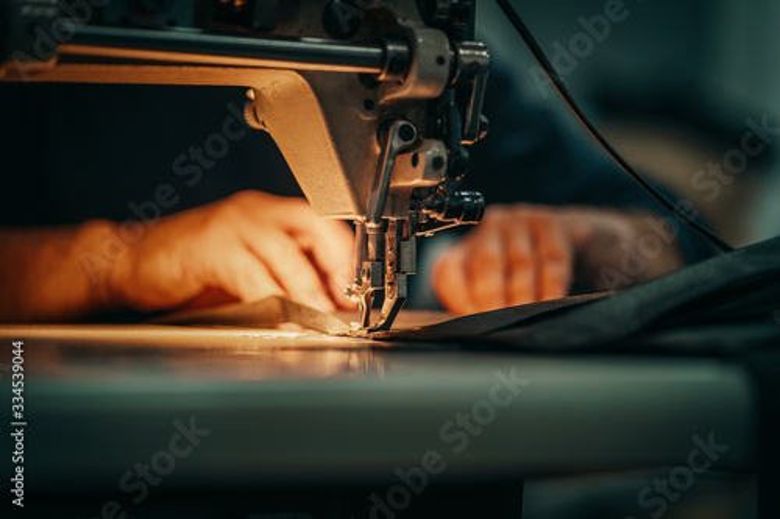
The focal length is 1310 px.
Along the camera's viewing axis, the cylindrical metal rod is 571 millimetres out.
